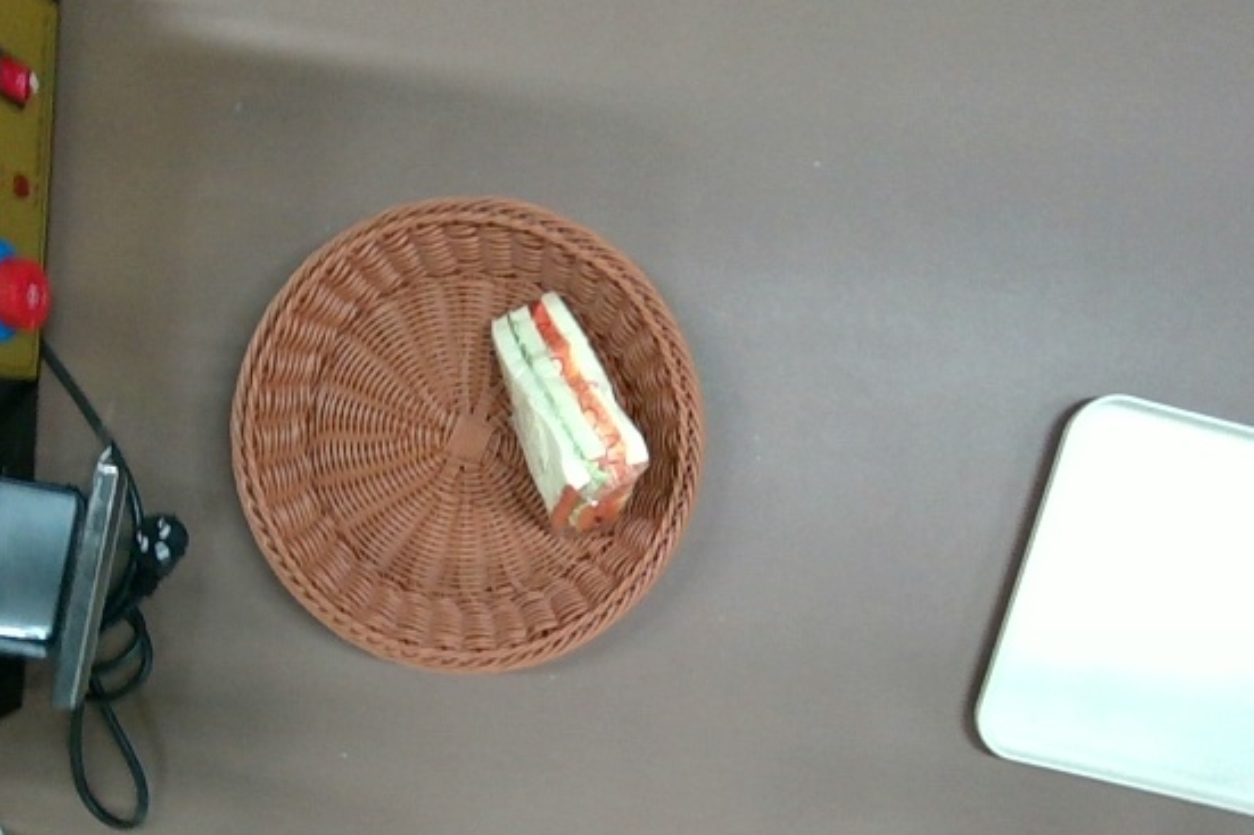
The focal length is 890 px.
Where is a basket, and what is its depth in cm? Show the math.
Location: (367, 449)
Endpoints: (231, 434), (702, 434)
Size in the image = 702 - 231 = 471 px
Physical size ≈ 29.0 cm
Distance = focal length × physical size / size in the image = 890 × 29.0 / 471 = 54.8 cm
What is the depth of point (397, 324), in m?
0.565
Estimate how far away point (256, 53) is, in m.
0.562
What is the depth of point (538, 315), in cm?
53.7
